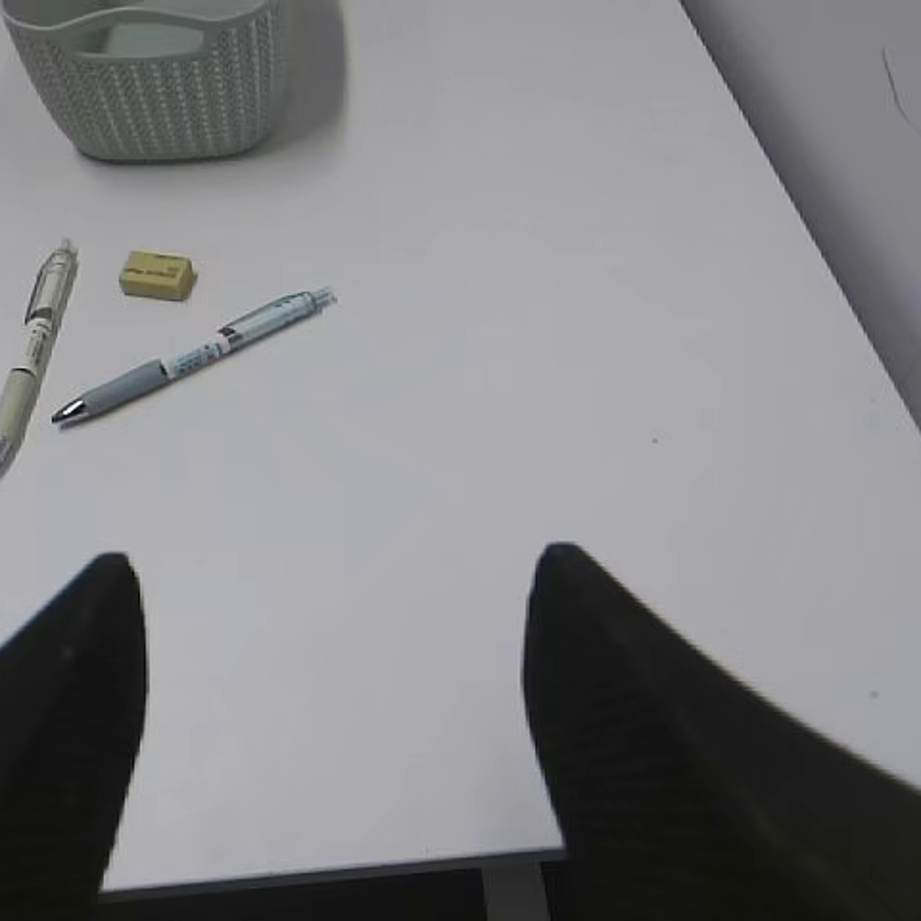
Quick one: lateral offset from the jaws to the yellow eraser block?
left 8.6 centimeters
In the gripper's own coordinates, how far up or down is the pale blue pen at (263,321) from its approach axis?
down 6.7 centimeters
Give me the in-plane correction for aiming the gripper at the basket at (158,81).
left 8.3 centimeters, up 3.3 centimeters
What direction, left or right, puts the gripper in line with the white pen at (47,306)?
left
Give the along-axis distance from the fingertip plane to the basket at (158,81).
roughly 41.2 centimeters
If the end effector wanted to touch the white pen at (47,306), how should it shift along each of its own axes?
left 13.4 centimeters, down 6.4 centimeters, forward 34.4 centimeters
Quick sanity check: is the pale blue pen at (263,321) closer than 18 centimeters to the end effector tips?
no
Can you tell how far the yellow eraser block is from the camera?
roughly 46.3 centimeters
